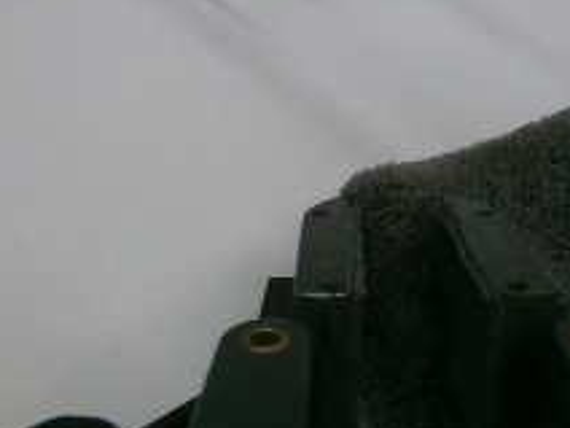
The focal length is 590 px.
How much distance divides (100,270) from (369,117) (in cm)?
7.2

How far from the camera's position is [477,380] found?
76mm

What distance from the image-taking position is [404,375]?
89 mm

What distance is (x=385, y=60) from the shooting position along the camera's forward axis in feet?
0.508

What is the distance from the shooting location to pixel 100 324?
0.381 feet

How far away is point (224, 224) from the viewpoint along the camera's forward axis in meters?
0.128

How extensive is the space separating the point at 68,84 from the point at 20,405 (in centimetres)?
7.5

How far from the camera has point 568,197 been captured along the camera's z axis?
104mm

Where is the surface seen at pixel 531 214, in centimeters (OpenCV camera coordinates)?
(4.6, 0.0, 10.5)

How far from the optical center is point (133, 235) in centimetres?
12.6

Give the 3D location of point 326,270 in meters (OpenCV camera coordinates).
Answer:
(0.006, 0.008, 0.078)

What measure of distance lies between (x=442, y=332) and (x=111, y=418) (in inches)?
2.38

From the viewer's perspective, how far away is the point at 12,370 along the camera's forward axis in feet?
0.366

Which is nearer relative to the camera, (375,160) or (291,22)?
(375,160)

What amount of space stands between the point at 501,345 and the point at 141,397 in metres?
0.068

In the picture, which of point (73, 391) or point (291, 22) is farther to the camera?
point (291, 22)

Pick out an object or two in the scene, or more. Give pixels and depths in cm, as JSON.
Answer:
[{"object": "white worktop", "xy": [22, 154], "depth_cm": 13.5}]
